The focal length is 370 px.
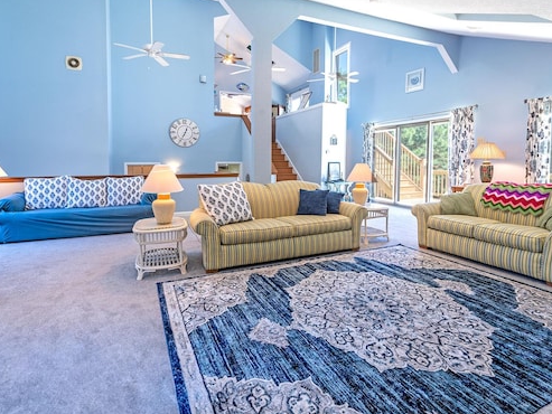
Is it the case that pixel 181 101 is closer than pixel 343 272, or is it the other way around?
pixel 343 272

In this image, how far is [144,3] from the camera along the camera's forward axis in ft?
27.5

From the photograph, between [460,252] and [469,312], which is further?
[460,252]

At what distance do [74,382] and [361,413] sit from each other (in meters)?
1.47

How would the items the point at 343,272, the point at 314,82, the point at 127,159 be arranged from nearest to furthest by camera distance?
1. the point at 343,272
2. the point at 127,159
3. the point at 314,82

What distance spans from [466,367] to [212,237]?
249 cm

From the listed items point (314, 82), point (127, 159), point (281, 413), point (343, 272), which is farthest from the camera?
point (314, 82)

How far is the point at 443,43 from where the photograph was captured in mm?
6804

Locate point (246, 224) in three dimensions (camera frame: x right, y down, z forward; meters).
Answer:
(-0.31, 0.19, 4.12)

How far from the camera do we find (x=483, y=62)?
6.52m

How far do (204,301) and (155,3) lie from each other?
782cm

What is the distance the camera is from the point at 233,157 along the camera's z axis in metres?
9.52

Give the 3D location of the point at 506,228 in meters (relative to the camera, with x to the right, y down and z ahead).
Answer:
(2.39, 0.23, 3.73)

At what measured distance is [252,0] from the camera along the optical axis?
210 inches

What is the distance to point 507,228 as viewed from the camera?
3.72 meters

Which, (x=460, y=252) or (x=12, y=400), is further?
(x=460, y=252)

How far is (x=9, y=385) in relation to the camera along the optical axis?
1991mm

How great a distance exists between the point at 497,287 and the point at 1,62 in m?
8.42

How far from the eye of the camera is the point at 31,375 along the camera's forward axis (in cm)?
208

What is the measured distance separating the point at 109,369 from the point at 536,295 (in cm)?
328

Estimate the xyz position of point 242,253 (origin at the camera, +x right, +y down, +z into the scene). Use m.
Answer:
(-0.34, 0.48, 3.92)

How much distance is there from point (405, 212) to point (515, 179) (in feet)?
8.16

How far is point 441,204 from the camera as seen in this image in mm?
4730
